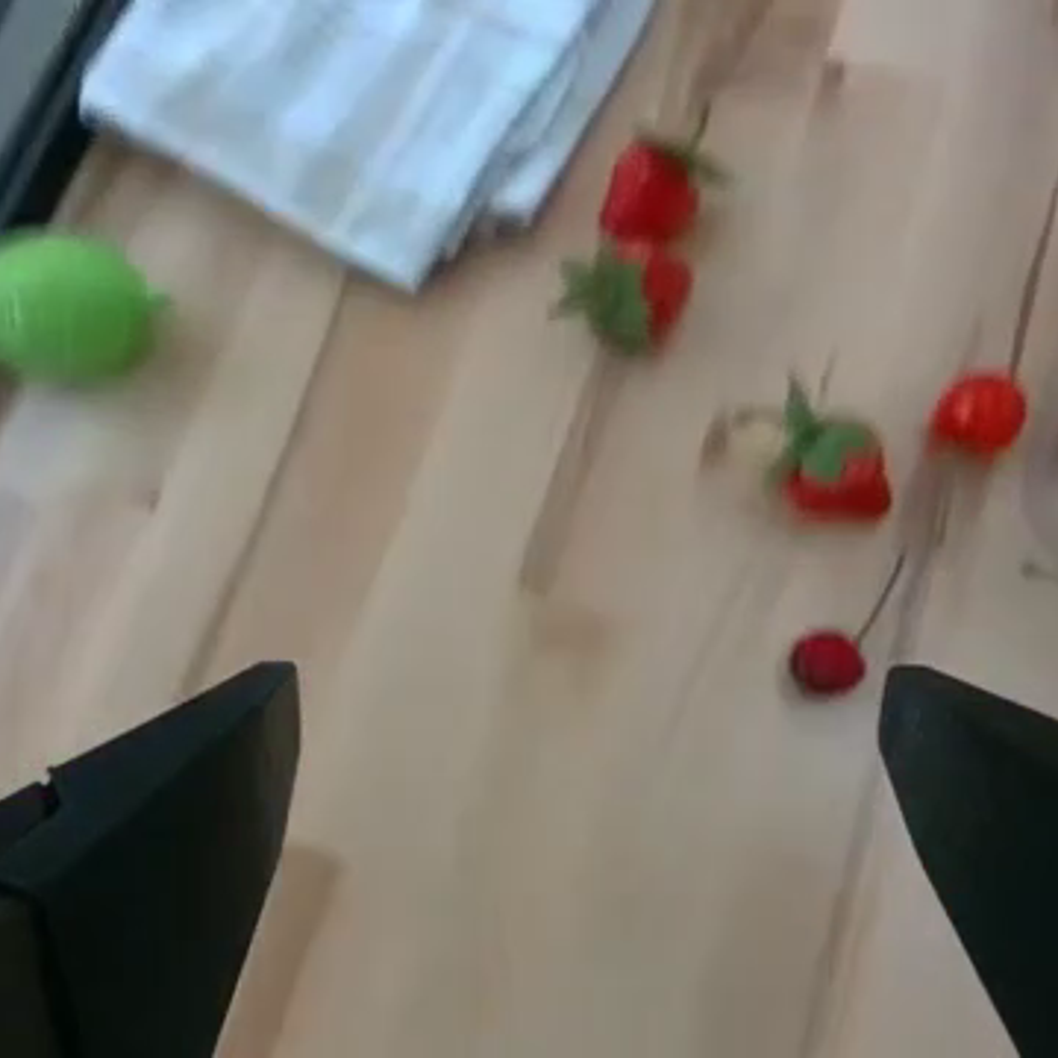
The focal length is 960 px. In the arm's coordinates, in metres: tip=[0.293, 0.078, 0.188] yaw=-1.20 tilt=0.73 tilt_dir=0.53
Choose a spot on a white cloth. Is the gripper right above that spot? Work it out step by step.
White cloth: pixel (386, 116)
Where the gripper would land: (636, 836)
Error right in the image ≈ -0.081 m
Error up in the image ≈ 0.262 m
Image right, in the arm's axes = (cos(yaw), sin(yaw)) = (cos(-1.20), sin(-1.20)) = (0.362, -0.932)
Image up, in the arm's axes = (-sin(yaw), cos(yaw)) = (0.932, 0.362)
Move = error right × image right + error up × image up = -0.081 × (0.362, -0.932) + 0.262 × (0.932, 0.362) = (0.215, 0.170) m
Target = tip + move = (0.293, 0.078) + (0.215, 0.170) = (0.508, 0.248) m
Length of the move = √(0.215² + 0.170²) = 0.274 m
Lined up (within 0.02 m)? 0.274 ≥ 0.02, so no
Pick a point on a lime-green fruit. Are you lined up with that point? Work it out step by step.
Lime-green fruit: pixel (51, 312)
Where the gripper would land: (636, 836)
Error right in the image ≈ -0.191 m
Error up in the image ≈ 0.172 m
Image right, in the arm's axes = (cos(yaw), sin(yaw)) = (cos(-1.20), sin(-1.20)) = (0.362, -0.932)
Image up, in the arm's axes = (-sin(yaw), cos(yaw)) = (0.932, 0.362)
Move = error right × image right + error up × image up = -0.191 × (0.362, -0.932) + 0.172 × (0.932, 0.362) = (0.091, 0.240) m
Target = tip + move = (0.293, 0.078) + (0.091, 0.240) = (0.384, 0.318) m
Length of the move = √(0.091² + 0.240²) = 0.257 m
Lined up (within 0.02 m)? 0.257 ≥ 0.02, so no
